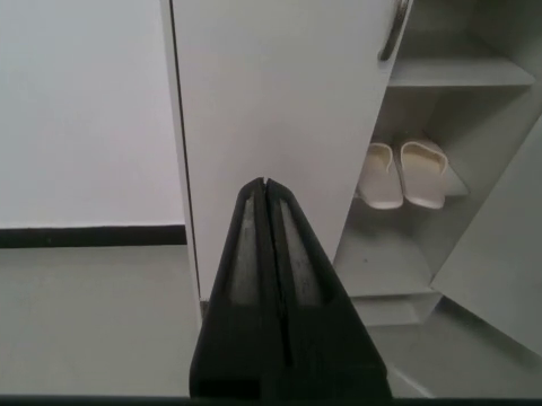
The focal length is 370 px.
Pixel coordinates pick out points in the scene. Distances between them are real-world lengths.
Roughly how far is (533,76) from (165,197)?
2.669ft

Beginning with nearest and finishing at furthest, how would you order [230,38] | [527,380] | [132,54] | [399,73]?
[230,38] → [399,73] → [132,54] → [527,380]

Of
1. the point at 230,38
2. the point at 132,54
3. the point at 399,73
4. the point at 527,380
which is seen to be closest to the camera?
the point at 230,38

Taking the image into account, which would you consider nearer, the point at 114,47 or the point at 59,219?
the point at 114,47

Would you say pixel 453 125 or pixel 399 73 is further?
pixel 453 125

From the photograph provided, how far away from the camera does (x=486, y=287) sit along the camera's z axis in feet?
2.619

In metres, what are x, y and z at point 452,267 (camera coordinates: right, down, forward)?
(0.386, 0.140, 0.828)

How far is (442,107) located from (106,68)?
742 mm

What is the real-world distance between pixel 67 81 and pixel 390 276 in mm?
856

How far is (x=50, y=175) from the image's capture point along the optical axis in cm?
89.0

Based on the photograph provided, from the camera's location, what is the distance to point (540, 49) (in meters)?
0.616

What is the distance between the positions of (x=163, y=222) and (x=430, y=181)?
0.698 m

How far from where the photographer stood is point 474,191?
0.769m

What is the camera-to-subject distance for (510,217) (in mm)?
697

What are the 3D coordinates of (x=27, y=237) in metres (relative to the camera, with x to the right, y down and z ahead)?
(-0.709, 0.101, 1.004)

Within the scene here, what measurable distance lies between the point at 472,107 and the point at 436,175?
0.147 metres

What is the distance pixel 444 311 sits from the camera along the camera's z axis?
3.454 ft

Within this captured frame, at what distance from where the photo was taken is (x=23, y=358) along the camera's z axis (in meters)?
0.829

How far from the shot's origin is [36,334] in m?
0.871

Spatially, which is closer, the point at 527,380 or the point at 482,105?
the point at 482,105

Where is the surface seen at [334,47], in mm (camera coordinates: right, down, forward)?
(77, -191, 465)

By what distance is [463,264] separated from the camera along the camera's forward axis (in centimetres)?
80.7

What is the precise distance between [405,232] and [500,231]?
0.990ft
